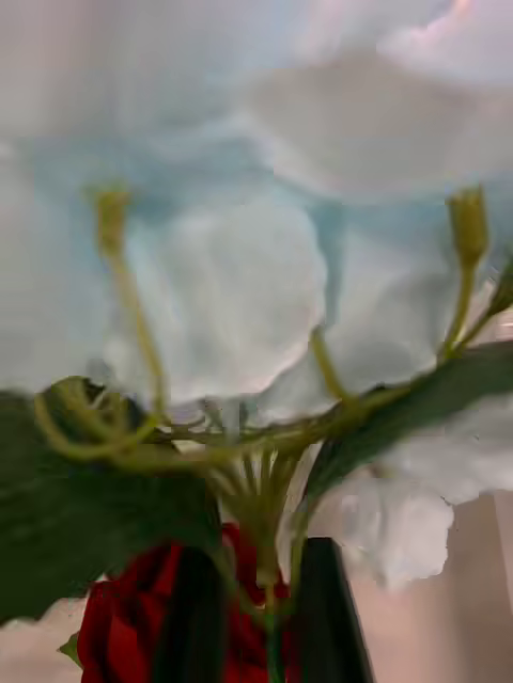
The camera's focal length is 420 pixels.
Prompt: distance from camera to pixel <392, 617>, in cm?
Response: 16.7 cm

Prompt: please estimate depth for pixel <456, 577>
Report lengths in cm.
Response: 16.5 cm

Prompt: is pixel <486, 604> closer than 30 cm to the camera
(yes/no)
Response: yes

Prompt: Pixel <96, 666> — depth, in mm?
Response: 142 mm

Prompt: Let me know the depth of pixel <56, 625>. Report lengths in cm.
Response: 19.5 cm

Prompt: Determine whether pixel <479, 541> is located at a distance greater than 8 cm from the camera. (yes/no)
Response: yes

